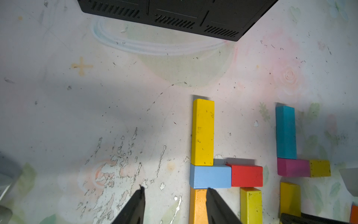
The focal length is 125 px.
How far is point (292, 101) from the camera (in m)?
0.259
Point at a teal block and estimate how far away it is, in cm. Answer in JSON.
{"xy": [286, 132], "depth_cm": 22.6}
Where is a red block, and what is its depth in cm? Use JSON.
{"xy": [246, 176], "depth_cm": 19.4}
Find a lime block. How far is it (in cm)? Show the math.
Location: (251, 205)
Edges: (240, 205), (262, 205)
Apparent size = 262 - 240 = 22 px
Real size ≈ 3.3 cm
Depth = focal length · real size / apparent size = 125 · 3.3 / 22 = 18.8 cm
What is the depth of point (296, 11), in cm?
29.3
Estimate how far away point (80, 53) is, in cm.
16.2
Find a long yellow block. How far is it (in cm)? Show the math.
Location: (202, 132)
Edges: (192, 132), (214, 132)
Apparent size = 214 - 192 = 22 px
Real size ≈ 3.3 cm
Depth = focal length · real size / apparent size = 125 · 3.3 / 22 = 18.8 cm
